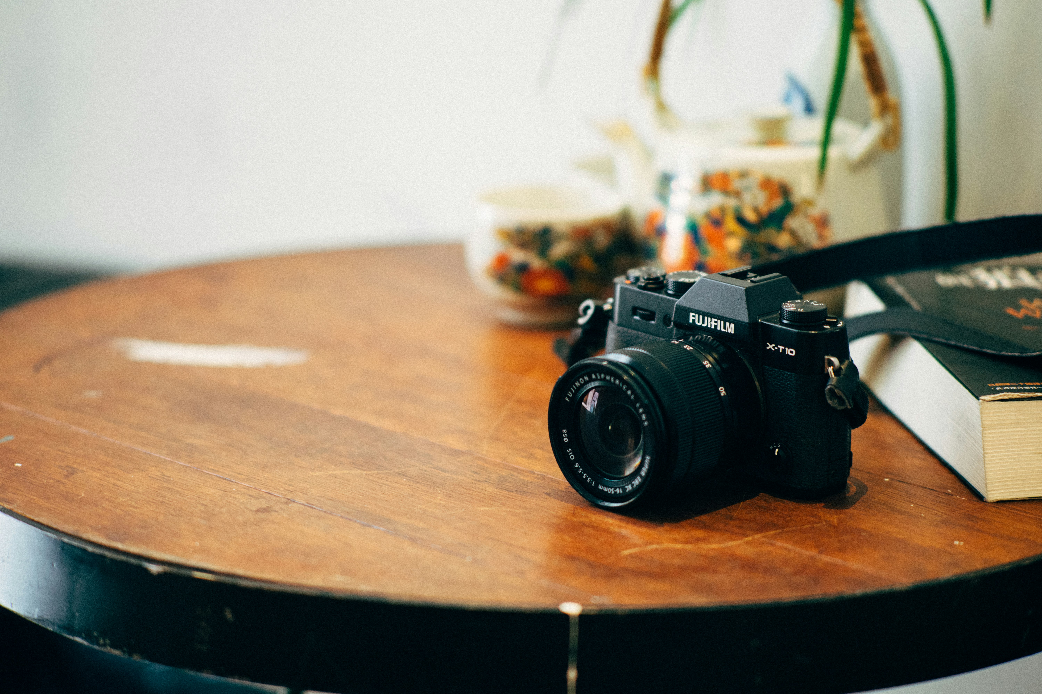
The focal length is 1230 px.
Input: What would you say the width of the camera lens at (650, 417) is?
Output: 57 mm.
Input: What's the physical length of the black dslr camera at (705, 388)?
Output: 118 mm.
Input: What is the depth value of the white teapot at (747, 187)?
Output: 643 mm.
